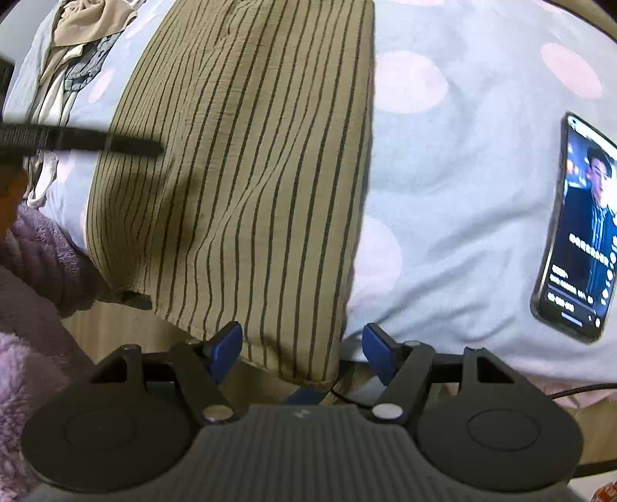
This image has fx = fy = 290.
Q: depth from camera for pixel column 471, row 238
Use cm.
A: 15.4 cm
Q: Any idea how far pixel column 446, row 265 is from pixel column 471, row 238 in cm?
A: 2.3 cm
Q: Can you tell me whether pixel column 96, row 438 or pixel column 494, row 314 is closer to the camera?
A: pixel column 96, row 438
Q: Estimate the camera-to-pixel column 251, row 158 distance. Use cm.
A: 18.8 cm
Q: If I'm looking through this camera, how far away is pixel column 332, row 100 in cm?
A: 17.0 cm
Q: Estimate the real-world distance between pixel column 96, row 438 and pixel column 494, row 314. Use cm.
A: 19.0 cm
